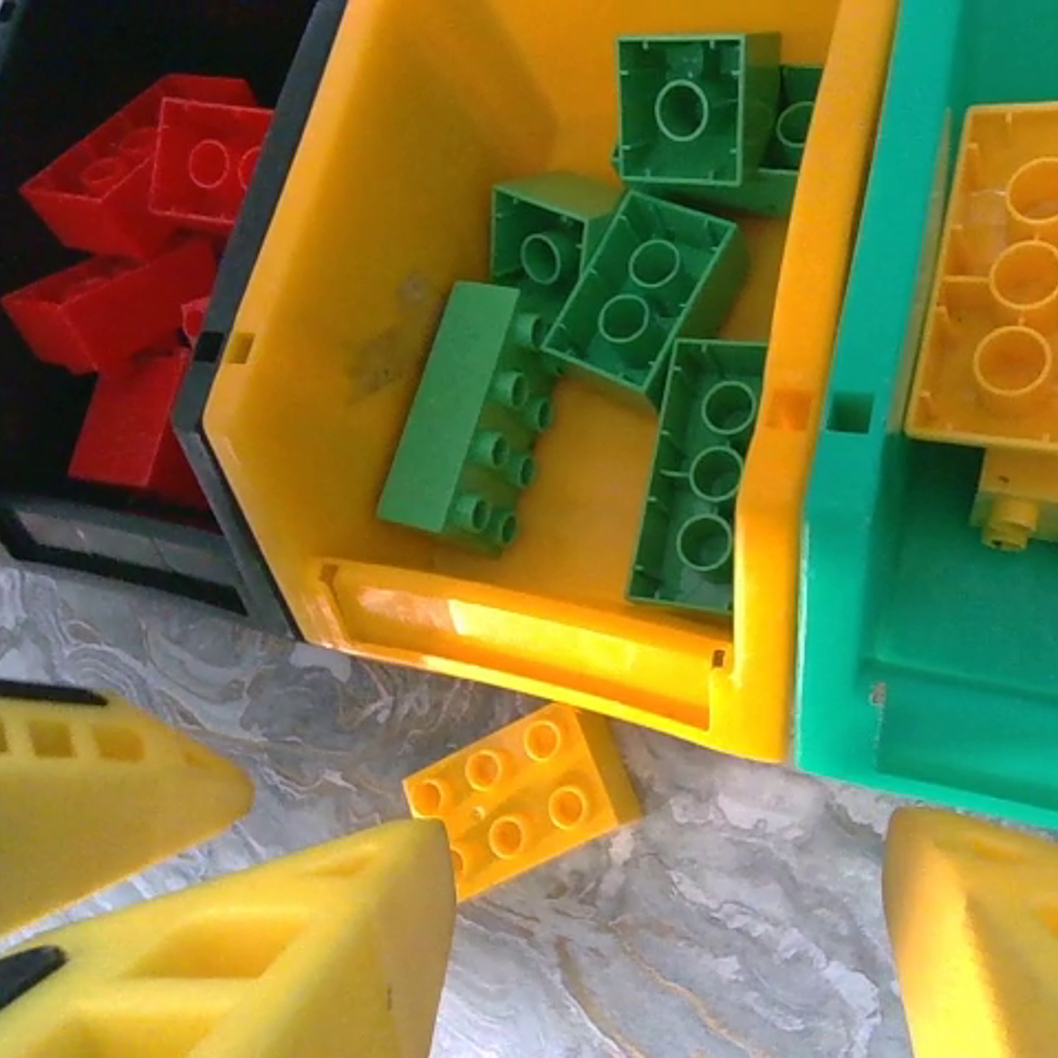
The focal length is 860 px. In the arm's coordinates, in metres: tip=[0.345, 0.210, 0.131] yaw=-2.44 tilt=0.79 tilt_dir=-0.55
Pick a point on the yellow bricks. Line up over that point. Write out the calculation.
Yellow bricks: at (1043, 243)
Spot straight below the gripper: (822, 821)
Offset right in the image: about 0.056 m
Offset up in the image: about 0.097 m
Image right, in the arm's axes = (cos(yaw), sin(yaw)) = (cos(-2.44), sin(-2.44)) = (-0.764, -0.645)
Image up, in the arm's axes = (-sin(yaw), cos(yaw)) = (0.645, -0.764)
Move = offset right * image right + offset up * image up = 0.056 * (-0.764, -0.645) + 0.097 * (0.645, -0.764) = (0.020, -0.110) m
Target = tip + move = (0.345, 0.210) + (0.020, -0.110) = (0.365, 0.100) m
Distance to move = sqrt(0.020^2 + (-0.110)^2) = 0.112 m
Lined up to begin with (within 0.02 m)? 0.112 >= 0.02, so no
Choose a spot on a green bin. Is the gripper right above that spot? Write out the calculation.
Green bin: at (834, 552)
Spot straight below the gripper: (822, 821)
Offset right in the image: about 0.016 m
Offset up in the image: about 0.041 m
Image right, in the arm's axes = (cos(yaw), sin(yaw)) = (cos(-2.44), sin(-2.44)) = (-0.764, -0.645)
Image up, in the arm's axes = (-sin(yaw), cos(yaw)) = (0.645, -0.764)
Move = offset right * image right + offset up * image up = 0.016 * (-0.764, -0.645) + 0.041 * (0.645, -0.764) = (0.014, -0.042) m
Target = tip + move = (0.345, 0.210) + (0.014, -0.042) = (0.359, 0.168) m
Distance to move = sqrt(0.014^2 + (-0.042)^2) = 0.044 m
Lined up (within 0.02 m)? 0.044 >= 0.02, so no
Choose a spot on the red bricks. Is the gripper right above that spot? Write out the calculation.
Red bricks: at (128, 199)
Spot straight below the gripper: (822, 821)
Offset right in the image: about -0.161 m
Offset up in the image: about 0.161 m
Image right, in the arm's axes = (cos(yaw), sin(yaw)) = (cos(-2.44), sin(-2.44)) = (-0.764, -0.645)
Image up, in the arm's axes = (-sin(yaw), cos(yaw)) = (0.645, -0.764)
Move = offset right * image right + offset up * image up = -0.161 * (-0.764, -0.645) + 0.161 * (0.645, -0.764) = (0.227, -0.019) m
Target = tip + move = (0.345, 0.210) + (0.227, -0.019) = (0.572, 0.191) m
Distance to move = sqrt(0.227^2 + (-0.019)^2) = 0.228 m
Lined up (within 0.02 m)? 0.228 >= 0.02, so no
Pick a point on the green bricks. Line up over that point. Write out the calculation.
Green bricks: at (635, 287)
Spot straight below the gripper: (822, 821)
Offset right in the image: about -0.033 m
Offset up in the image: about 0.130 m
Image right, in the arm's axes = (cos(yaw), sin(yaw)) = (cos(-2.44), sin(-2.44)) = (-0.764, -0.645)
Image up, in the arm's axes = (-sin(yaw), cos(yaw)) = (0.645, -0.764)
Move = offset right * image right + offset up * image up = -0.033 * (-0.764, -0.645) + 0.130 * (0.645, -0.764) = (0.109, -0.078) m
Target = tip + move = (0.345, 0.210) + (0.109, -0.078) = (0.454, 0.132) m
Distance to move = sqrt(0.109^2 + (-0.078)^2) = 0.134 m
Lined up to begin with (within 0.02 m)? 0.134 >= 0.02, so no
